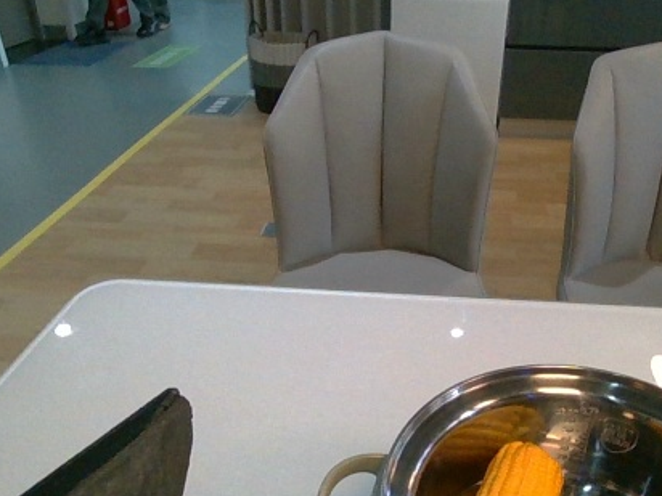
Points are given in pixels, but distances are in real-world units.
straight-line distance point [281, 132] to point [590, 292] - 73 cm
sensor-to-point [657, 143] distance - 132 cm
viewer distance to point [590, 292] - 132 cm
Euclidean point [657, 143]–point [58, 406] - 124 cm
